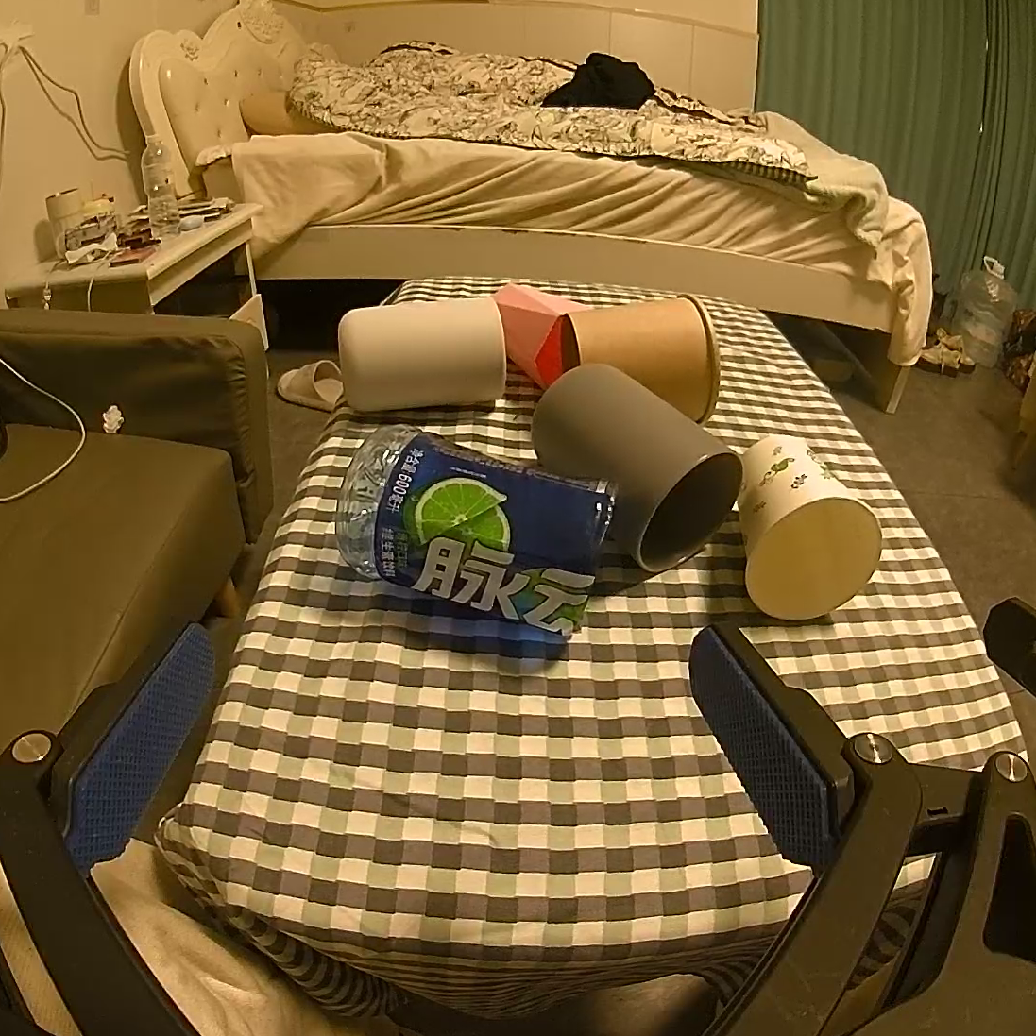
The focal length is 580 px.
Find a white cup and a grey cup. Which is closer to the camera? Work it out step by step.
White cup: pixel (809, 539), depth ~ 22.1 cm
Grey cup: pixel (600, 424), depth ~ 27.3 cm
Compare the depths: 22.1 < 27.3
Answer: white cup
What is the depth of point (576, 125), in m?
1.21
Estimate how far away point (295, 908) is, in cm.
14.7
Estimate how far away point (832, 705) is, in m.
0.20
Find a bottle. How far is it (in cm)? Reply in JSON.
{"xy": [164, 220], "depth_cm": 95.3}
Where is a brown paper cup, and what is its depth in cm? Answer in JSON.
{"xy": [662, 343], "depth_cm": 32.7}
